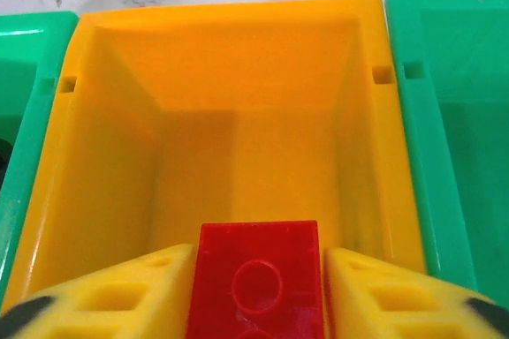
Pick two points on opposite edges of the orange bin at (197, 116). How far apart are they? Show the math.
True size: about 11.9 cm
Edges: (41, 160), (402, 128)
Size in pixels = sqrt((402 - 41)^2 + (160 - 128)^2) = 362 px
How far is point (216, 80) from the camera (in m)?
0.17
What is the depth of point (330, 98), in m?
0.18
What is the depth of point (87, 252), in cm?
12.5
